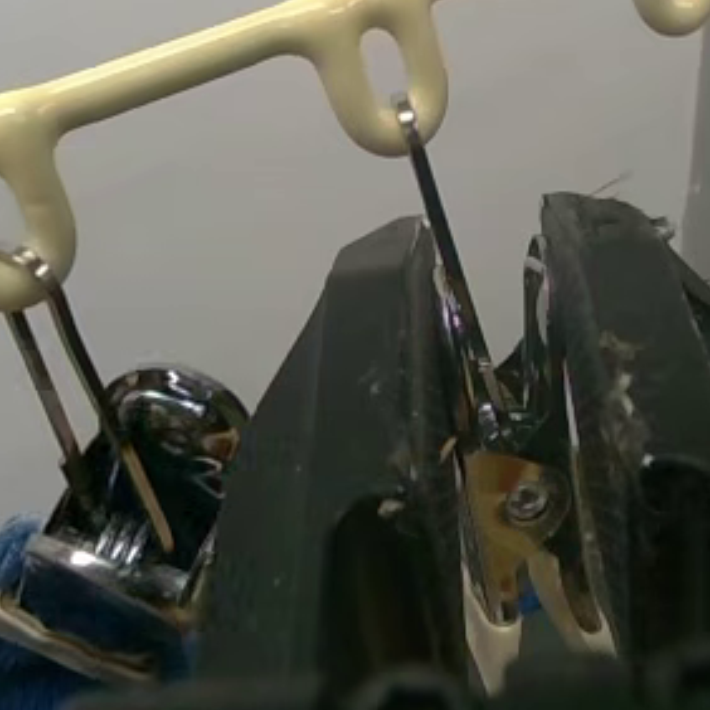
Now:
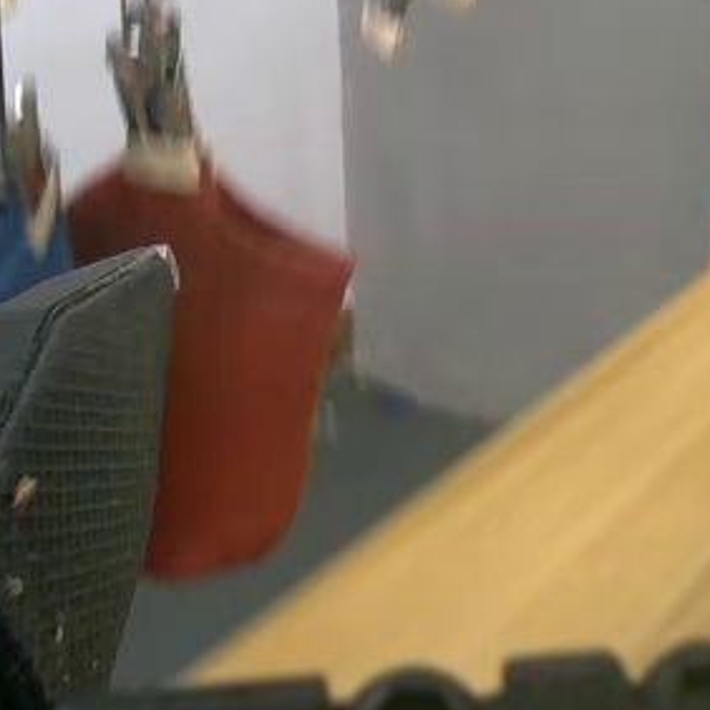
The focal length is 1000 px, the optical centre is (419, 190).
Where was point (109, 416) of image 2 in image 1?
on the gripper
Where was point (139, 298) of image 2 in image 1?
on the gripper
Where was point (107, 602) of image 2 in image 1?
on the gripper
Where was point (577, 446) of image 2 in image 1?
out of view
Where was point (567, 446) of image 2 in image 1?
out of view
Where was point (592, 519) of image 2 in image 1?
out of view
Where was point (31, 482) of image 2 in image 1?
on the gripper
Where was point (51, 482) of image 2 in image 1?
on the gripper
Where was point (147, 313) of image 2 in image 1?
on the gripper
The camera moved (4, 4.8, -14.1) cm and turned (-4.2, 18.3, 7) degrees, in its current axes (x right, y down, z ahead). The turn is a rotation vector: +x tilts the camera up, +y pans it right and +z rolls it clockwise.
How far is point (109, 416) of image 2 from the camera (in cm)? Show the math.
In image 1: it moves with the camera, so can't triangulate
Estimated depth ≈ 8.4 cm
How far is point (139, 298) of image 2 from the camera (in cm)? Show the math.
In image 1: it moves with the camera, so can't triangulate
Estimated depth ≈ 9.7 cm
